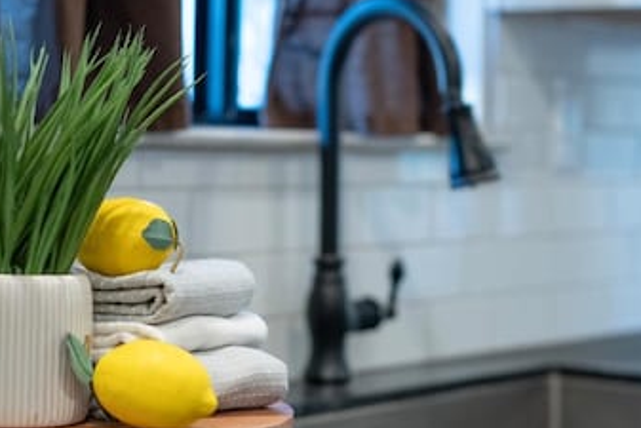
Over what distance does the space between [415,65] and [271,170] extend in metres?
0.34

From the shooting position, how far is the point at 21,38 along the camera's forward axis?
193 centimetres

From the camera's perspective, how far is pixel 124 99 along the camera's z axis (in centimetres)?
131

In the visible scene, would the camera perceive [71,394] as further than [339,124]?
No

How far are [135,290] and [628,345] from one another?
1654mm

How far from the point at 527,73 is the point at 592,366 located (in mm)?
533

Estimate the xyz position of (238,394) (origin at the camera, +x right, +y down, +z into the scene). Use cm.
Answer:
(-7, 15, 138)

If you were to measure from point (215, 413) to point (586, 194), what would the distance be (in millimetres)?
1675

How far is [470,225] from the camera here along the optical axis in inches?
105

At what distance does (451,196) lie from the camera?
2617 mm

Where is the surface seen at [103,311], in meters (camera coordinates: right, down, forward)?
(-0.18, 0.08, 1.38)

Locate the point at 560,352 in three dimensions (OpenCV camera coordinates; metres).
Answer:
(0.40, 0.23, 2.74)

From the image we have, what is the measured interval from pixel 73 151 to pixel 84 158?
0.05ft

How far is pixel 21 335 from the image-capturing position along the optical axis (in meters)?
1.28

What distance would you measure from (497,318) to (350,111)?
500 millimetres

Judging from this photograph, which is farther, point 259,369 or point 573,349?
point 573,349

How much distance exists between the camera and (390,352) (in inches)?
98.6

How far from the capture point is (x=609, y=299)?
9.86 feet

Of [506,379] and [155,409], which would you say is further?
[506,379]

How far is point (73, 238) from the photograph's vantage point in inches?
51.8

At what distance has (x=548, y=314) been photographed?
2.85 metres

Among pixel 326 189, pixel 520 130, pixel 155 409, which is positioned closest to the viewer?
pixel 155 409

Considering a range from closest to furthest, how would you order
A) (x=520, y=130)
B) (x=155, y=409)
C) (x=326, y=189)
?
1. (x=155, y=409)
2. (x=326, y=189)
3. (x=520, y=130)
